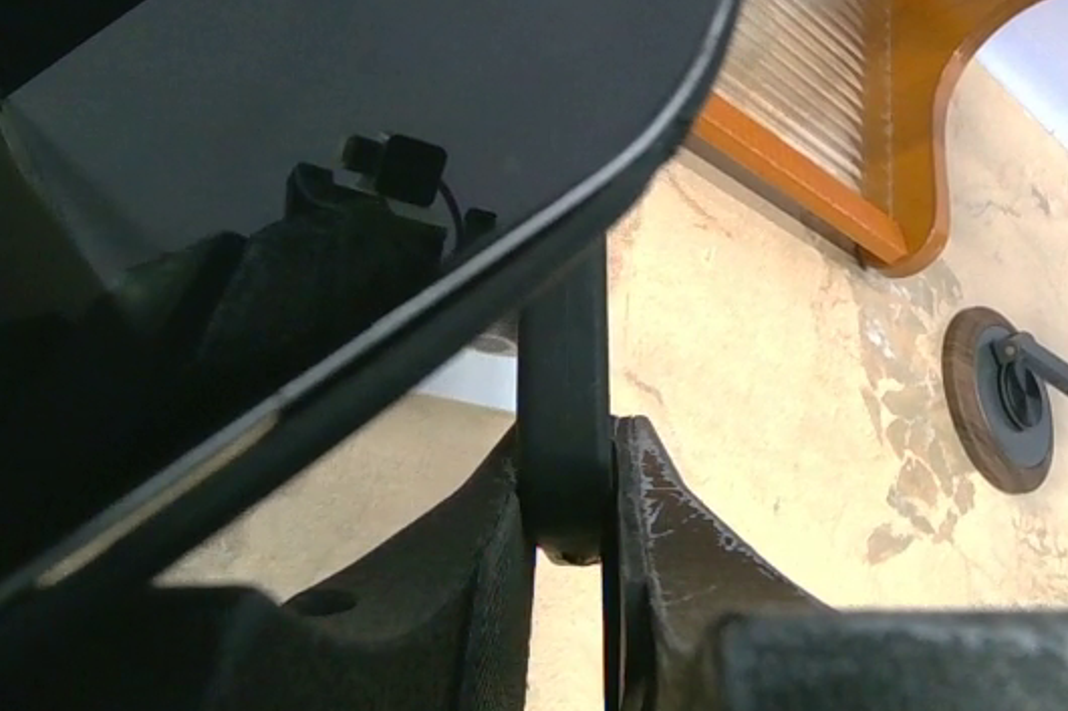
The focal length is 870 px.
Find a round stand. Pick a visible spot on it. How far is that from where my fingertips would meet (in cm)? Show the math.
Where the fingertips would meet: pixel (587, 437), depth ≈ 14.8 cm
Round stand: pixel (996, 401), depth ≈ 41.1 cm
Forward = object depth - fingertip depth = 41.1 - 14.8 = 26.3 cm
Right of the fingertips ≈ 18.1 cm
Down from the fingertips ≈ 2.8 cm
Distance = √(forward² + right² + down²) = √(26.3² + 18.1² + 2.8²) = 32.0 cm
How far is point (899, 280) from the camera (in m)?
0.407
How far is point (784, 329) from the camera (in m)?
0.340
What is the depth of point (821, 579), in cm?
31.2
